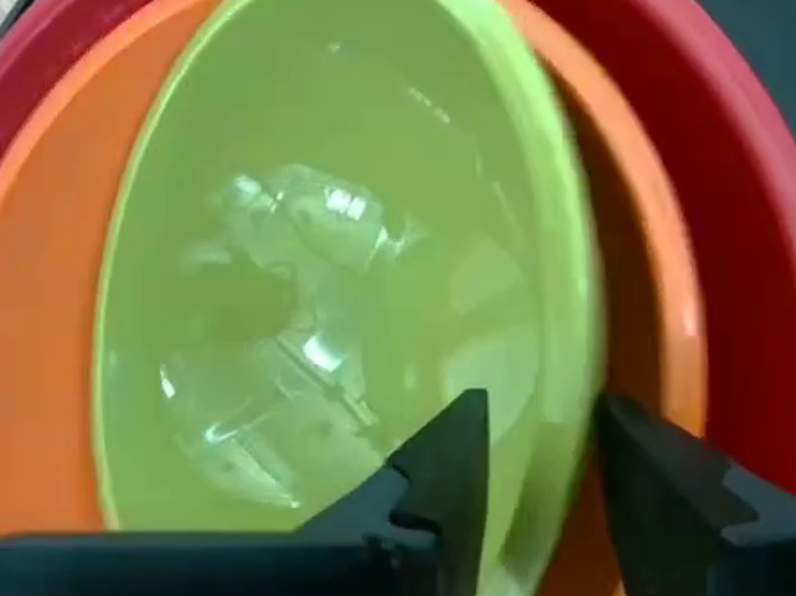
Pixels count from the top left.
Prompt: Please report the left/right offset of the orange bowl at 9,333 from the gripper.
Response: 159 millimetres left

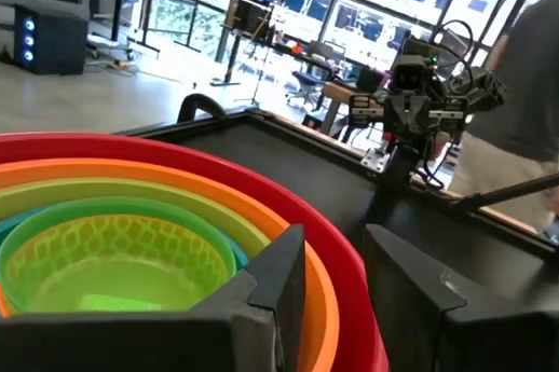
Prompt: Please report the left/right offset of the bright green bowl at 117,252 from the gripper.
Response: 131 millimetres left

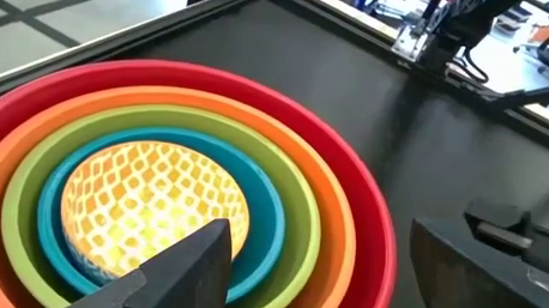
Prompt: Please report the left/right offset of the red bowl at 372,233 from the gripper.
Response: 49 millimetres right

